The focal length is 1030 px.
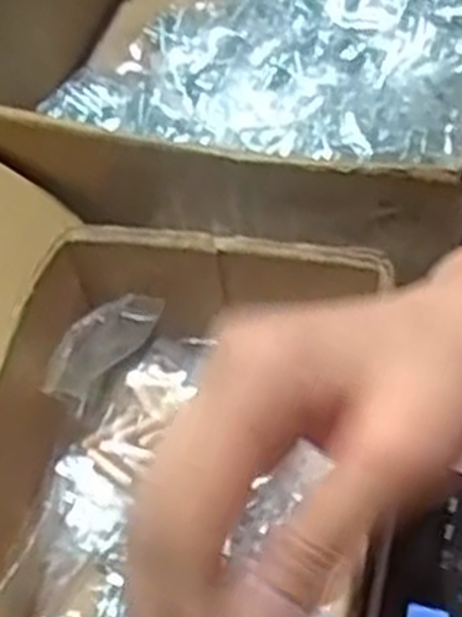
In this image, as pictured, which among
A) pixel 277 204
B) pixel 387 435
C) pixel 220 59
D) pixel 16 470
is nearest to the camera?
pixel 387 435

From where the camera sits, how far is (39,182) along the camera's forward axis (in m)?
0.592

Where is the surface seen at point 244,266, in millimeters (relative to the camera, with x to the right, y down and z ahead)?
(7, -20, 496)

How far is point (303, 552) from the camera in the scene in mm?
269

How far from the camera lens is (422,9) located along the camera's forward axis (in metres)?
0.593

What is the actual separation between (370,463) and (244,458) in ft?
0.108

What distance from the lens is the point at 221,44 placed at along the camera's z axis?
0.660 m

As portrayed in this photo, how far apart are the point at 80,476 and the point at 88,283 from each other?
0.096 meters

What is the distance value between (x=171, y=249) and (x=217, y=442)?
0.763 feet

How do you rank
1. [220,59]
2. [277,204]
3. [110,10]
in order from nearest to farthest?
[277,204] → [220,59] → [110,10]

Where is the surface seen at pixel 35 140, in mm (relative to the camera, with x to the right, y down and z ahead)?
(-106, -91, 568)

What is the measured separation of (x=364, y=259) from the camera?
47.9cm

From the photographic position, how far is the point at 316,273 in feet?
1.599

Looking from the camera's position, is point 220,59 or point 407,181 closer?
point 407,181

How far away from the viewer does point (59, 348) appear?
50.5cm

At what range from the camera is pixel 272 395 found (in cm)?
26.8

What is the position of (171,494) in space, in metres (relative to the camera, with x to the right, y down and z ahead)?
(-0.016, 0.050, 0.279)

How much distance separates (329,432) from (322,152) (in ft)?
1.028

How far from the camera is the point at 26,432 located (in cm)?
48.9

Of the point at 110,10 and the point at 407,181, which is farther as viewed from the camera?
the point at 110,10

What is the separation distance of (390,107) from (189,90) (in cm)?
14.7

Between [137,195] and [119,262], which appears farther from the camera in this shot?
[137,195]

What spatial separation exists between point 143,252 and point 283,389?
0.244m
